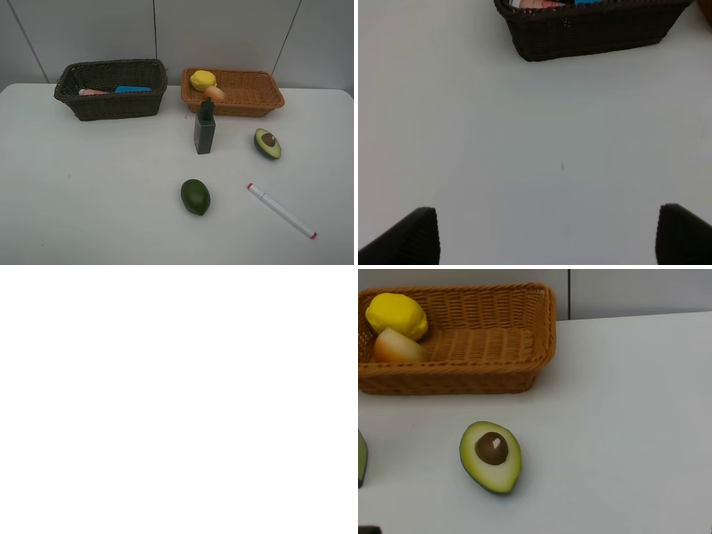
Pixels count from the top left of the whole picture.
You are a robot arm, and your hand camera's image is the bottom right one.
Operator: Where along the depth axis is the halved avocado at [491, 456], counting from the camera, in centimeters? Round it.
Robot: Approximately 44 cm
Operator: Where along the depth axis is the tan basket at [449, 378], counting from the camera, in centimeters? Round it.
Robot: Approximately 53 cm
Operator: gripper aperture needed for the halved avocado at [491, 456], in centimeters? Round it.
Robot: Approximately 7 cm
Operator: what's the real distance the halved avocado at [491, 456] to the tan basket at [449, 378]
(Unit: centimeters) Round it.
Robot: Approximately 15 cm
